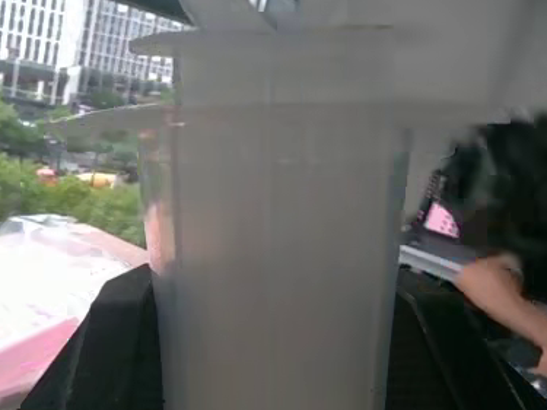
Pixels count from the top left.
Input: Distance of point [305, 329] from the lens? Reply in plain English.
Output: The camera depth at point [305, 329] is 7.6 centimetres.
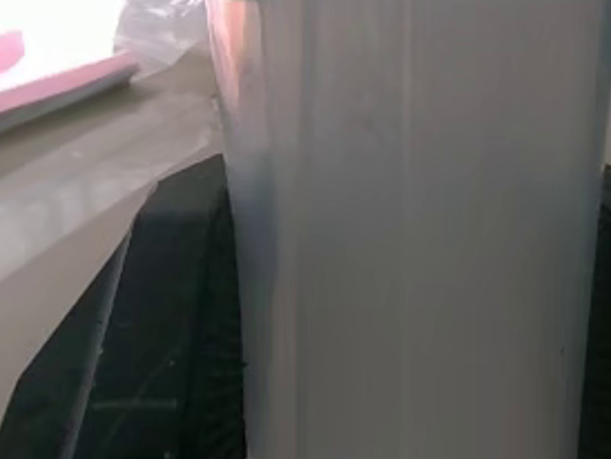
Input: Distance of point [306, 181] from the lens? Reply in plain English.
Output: The camera depth at point [306, 181] is 7.5 centimetres.
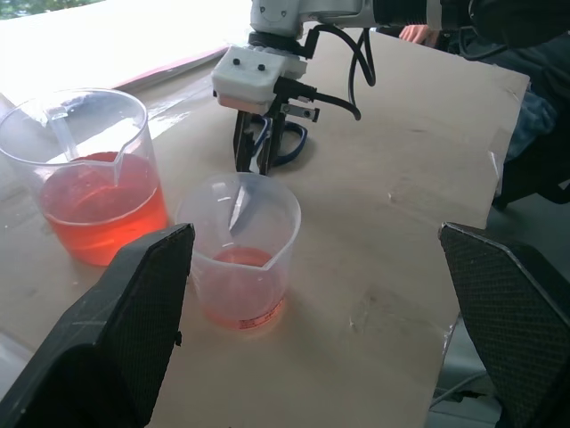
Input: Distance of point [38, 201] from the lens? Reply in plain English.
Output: The camera depth at point [38, 201] is 22.8 centimetres.
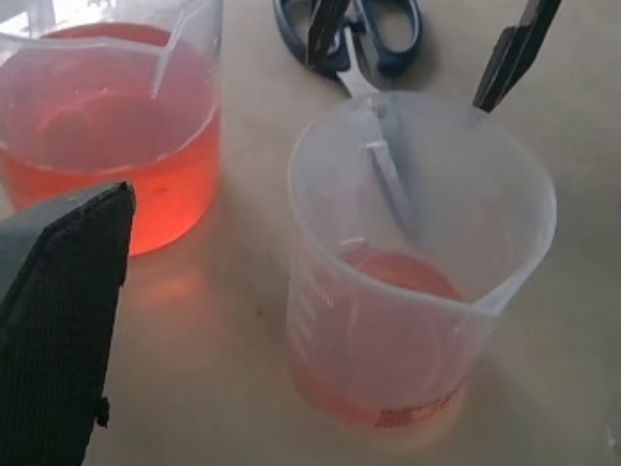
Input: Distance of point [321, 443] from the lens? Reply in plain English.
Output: The camera depth at point [321, 443] is 23.7 centimetres.
